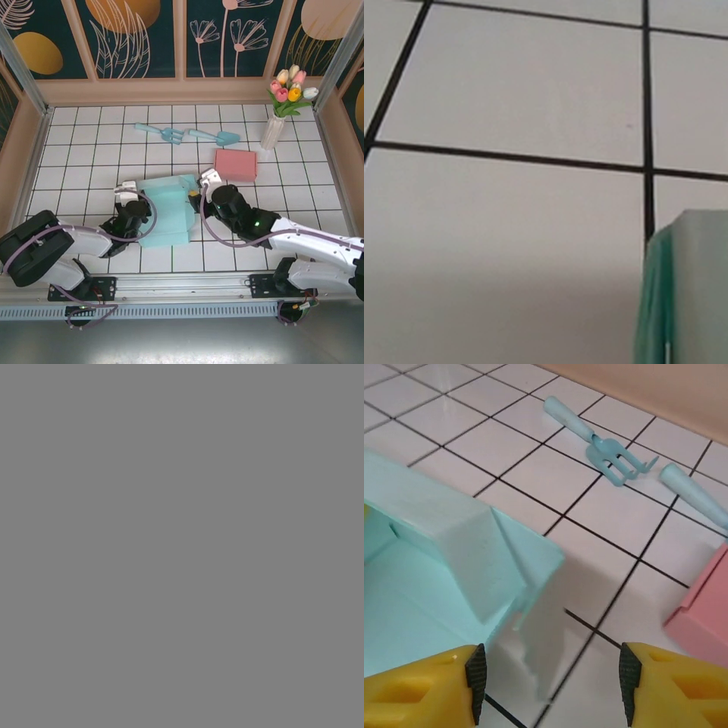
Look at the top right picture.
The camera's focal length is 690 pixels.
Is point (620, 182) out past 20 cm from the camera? yes
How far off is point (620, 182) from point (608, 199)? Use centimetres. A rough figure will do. roughly 1 cm
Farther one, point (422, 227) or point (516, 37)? point (516, 37)
